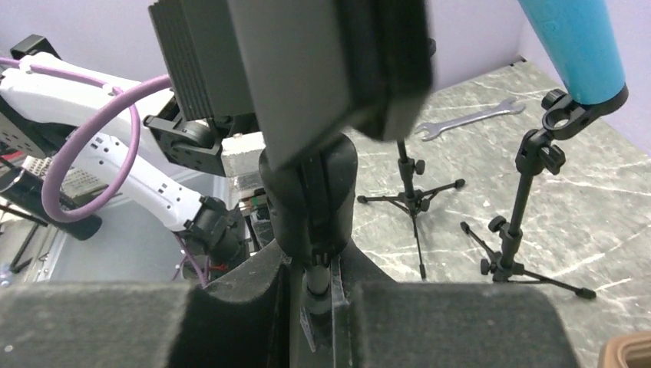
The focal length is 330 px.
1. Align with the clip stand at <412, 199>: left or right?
right
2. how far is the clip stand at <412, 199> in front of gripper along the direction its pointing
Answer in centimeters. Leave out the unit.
24.6
